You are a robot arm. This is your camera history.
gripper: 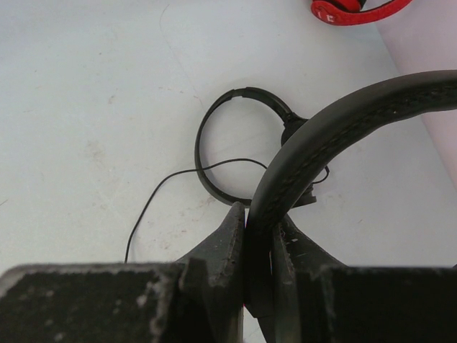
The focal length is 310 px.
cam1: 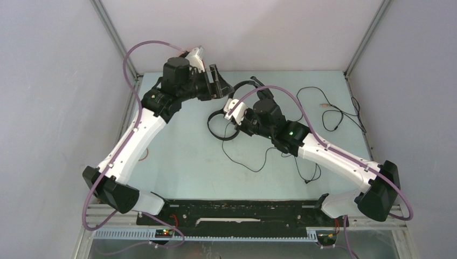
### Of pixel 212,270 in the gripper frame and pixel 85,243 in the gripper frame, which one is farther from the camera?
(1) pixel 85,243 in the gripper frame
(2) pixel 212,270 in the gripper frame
(1) pixel 85,243 in the gripper frame

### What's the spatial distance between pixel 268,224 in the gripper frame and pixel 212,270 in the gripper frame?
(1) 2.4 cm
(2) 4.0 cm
(2) 4.0 cm

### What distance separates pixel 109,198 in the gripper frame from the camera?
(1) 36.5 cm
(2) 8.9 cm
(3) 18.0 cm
(1) 36.5 cm

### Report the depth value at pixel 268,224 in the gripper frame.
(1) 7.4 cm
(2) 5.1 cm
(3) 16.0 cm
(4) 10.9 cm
(4) 10.9 cm

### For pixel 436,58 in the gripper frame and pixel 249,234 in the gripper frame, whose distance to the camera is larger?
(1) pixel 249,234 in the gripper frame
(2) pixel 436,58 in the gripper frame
(2) pixel 436,58 in the gripper frame

